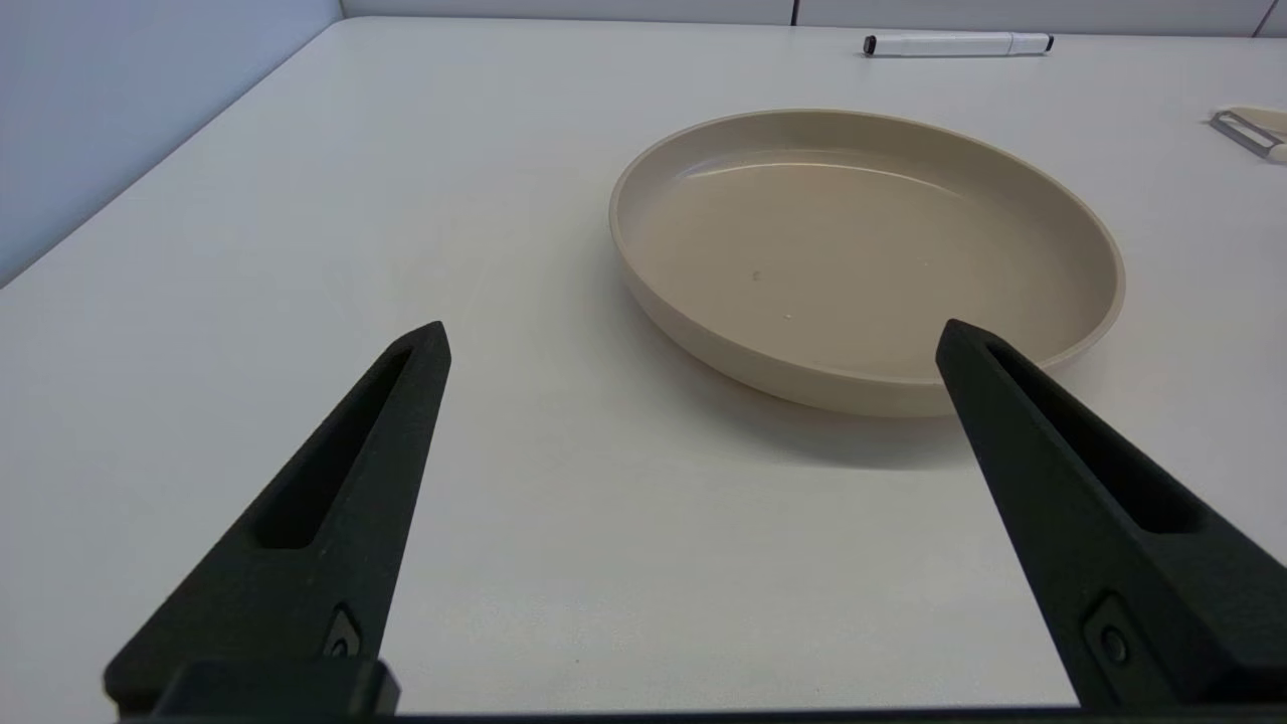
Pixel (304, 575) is 11.1cm above the work surface.
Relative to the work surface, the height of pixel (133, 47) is 5.4cm.
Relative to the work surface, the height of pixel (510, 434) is 0.0cm.
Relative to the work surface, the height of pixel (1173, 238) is 0.0cm.
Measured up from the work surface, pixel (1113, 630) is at 10.1cm.
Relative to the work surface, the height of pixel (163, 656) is 11.2cm.
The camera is 17.4cm above the work surface.
